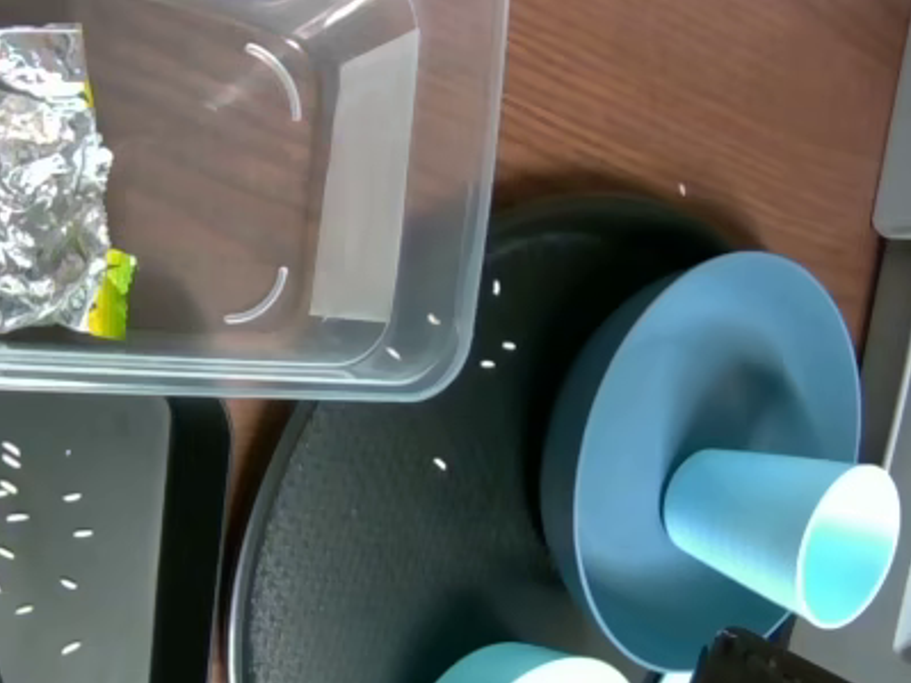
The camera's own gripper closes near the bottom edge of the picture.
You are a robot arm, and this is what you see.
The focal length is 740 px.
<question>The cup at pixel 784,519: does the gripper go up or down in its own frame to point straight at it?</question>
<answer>down</answer>
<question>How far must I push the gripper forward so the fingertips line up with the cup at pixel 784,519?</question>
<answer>approx. 20 centimeters</answer>
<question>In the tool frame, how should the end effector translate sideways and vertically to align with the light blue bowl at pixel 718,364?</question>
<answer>right by 20 centimeters and down by 8 centimeters</answer>
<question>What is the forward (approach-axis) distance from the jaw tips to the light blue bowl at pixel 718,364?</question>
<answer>approx. 30 centimeters</answer>
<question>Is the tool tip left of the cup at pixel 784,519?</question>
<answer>yes</answer>
